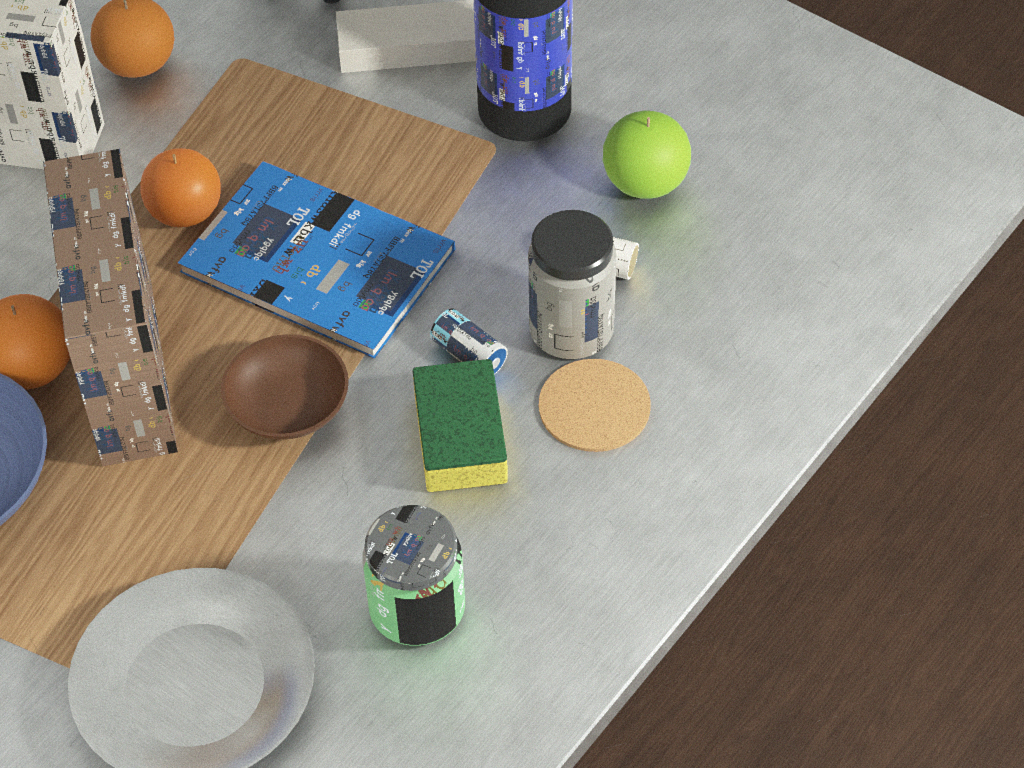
1. Measure pixel (554, 383) to the coaster seen at (594, 405), straight line.
I get 0.04 m.
2. what depth is the box seen at (109, 307) at
Roughly 1.67 m.
3. What's the distance to the jar seen at (571, 284) from the camera position?
1.77 m or so.
4. How much distance lies between the box seen at (109, 307) and the jar seen at (571, 284), point to point?
Around 0.37 m, point to point.
5. Estimate how far from the lens the plate seen at (191, 672) is.
The depth is 1.67 m.
6. What is the distance between the camera and the coaster seen at (594, 405)?
Around 1.82 m.
7. What's the range from the camera to pixel (260, 594)?
1.69 m from the camera.
